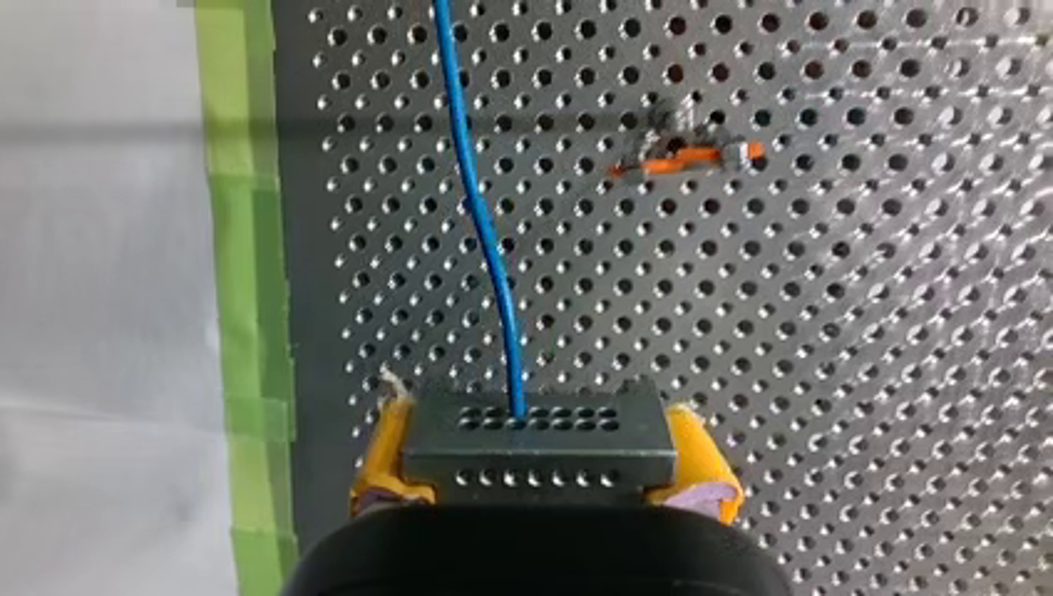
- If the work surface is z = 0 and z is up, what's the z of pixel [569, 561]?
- It's 29.7cm up.
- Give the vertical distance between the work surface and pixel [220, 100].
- It's 0.0cm up.
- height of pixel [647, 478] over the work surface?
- Its height is 26.0cm.
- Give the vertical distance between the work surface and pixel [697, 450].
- It's 25.1cm up.
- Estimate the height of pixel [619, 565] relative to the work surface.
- Its height is 29.7cm.
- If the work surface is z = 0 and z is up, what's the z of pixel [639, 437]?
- It's 25.6cm up.
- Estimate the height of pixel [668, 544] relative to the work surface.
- Its height is 29.2cm.
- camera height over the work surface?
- It's 36.5cm up.
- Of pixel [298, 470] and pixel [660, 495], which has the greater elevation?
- It's pixel [660, 495].
